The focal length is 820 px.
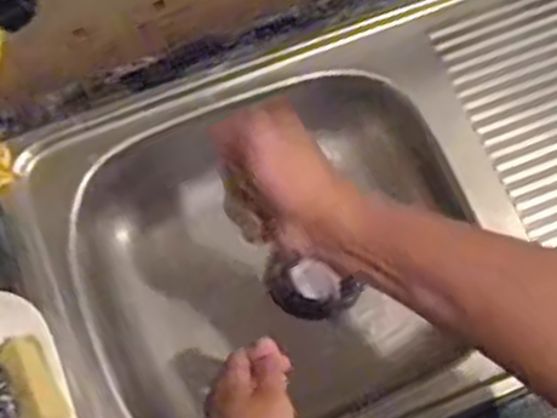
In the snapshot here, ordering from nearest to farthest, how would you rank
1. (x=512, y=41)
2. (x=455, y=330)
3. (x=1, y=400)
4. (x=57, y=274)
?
(x=455, y=330), (x=1, y=400), (x=57, y=274), (x=512, y=41)

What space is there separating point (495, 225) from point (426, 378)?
0.610 feet

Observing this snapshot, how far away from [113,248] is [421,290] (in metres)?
0.437

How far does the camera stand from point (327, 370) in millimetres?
891

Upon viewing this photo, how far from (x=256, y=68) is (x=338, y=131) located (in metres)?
0.112

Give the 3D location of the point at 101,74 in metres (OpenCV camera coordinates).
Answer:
(-0.179, -0.137, 0.871)

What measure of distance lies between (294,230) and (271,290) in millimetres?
323

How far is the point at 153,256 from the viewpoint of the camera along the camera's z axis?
2.918ft

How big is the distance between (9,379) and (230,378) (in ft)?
0.563

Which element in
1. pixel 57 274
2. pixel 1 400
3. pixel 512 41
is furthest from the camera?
pixel 512 41

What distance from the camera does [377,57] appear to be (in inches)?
33.04

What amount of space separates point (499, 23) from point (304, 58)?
0.741 ft

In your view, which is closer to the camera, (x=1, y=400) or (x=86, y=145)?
(x=1, y=400)

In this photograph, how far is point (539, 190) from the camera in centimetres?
90.3

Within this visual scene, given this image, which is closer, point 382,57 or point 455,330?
point 455,330

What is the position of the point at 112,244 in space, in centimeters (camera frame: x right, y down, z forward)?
(-17.2, 3.8, 88.1)

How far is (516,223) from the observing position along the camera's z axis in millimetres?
766

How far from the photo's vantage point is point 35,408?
0.663 metres

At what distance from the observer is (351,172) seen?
91.0 centimetres

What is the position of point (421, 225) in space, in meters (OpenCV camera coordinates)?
(0.097, 0.011, 0.541)

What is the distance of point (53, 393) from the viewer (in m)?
0.675

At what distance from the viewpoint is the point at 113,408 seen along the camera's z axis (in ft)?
2.483

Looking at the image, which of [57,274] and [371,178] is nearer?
[57,274]
